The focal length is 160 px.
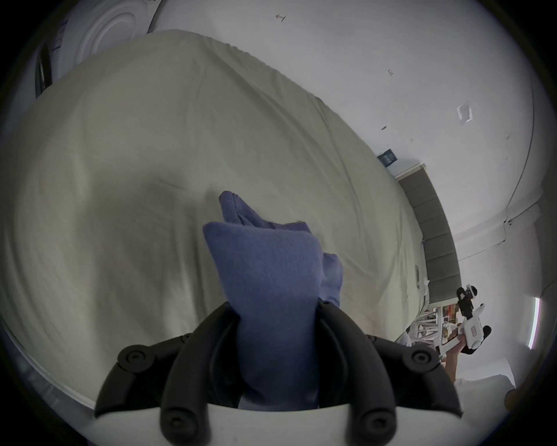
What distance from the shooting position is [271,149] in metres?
0.278

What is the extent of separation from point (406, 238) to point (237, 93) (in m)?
1.004

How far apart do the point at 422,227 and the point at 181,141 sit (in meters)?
1.534

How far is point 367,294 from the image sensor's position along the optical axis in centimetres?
32.2

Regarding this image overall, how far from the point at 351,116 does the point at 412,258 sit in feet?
3.183

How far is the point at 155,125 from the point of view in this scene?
158 mm

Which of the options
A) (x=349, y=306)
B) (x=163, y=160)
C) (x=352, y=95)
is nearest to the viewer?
(x=163, y=160)

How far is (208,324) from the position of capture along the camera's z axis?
0.230 ft

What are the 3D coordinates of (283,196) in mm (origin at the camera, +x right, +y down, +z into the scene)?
(7, -42, 256)

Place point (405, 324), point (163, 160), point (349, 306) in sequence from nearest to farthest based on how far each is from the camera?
point (163, 160) → point (349, 306) → point (405, 324)

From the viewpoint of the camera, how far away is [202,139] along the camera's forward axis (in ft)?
0.649

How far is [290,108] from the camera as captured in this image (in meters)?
0.407

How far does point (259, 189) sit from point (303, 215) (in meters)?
0.086

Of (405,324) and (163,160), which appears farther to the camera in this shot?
(405,324)

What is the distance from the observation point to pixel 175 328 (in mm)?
107

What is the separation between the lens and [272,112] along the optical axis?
1.084ft

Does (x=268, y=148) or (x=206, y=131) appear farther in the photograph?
(x=268, y=148)

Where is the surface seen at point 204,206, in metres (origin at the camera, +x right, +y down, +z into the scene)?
(-0.084, -0.019, 0.174)

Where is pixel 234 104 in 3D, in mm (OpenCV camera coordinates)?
(-87, -236, 264)

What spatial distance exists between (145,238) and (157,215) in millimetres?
27

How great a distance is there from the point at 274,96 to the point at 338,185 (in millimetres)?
313

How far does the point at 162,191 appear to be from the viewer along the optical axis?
0.148 meters

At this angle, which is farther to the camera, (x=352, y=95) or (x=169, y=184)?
(x=352, y=95)
